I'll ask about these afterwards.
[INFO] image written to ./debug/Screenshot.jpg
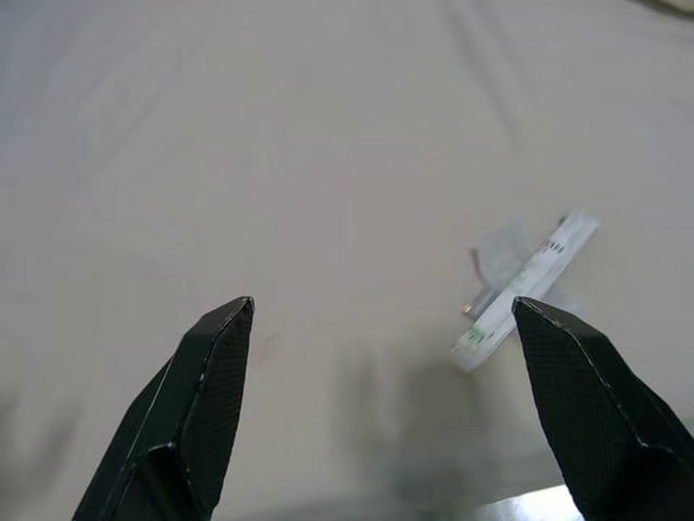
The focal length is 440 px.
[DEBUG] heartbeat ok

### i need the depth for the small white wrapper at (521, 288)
About 0.302 m.

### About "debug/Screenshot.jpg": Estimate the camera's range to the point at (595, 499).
Roughly 0.075 m.

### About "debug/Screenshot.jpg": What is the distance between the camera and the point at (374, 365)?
About 0.321 m.

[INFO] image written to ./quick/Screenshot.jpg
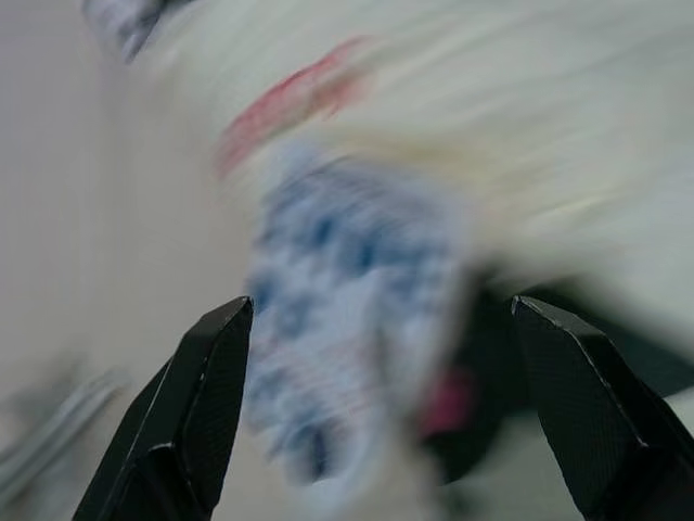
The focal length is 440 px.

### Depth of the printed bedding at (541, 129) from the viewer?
0.222 m or so.

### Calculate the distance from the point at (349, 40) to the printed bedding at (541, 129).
My estimate is 0.142 m.

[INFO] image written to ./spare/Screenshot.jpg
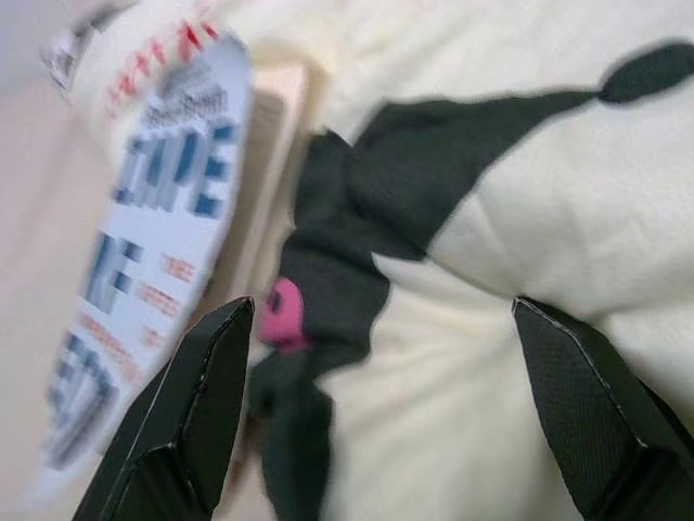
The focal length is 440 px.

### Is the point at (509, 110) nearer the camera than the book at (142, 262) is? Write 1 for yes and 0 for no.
1

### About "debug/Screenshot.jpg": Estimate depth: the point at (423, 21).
I'd say 0.455 m.

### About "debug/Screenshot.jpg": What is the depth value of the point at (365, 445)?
Roughly 0.305 m.

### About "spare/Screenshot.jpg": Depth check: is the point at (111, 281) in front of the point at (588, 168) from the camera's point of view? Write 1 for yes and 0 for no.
0

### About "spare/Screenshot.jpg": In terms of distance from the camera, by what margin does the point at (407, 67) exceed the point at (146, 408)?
About 0.087 m.

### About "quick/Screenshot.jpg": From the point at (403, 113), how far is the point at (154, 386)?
The distance is about 0.225 m.

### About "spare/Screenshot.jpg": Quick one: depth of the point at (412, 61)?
Around 0.156 m.

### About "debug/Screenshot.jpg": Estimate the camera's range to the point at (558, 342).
0.088 m from the camera.

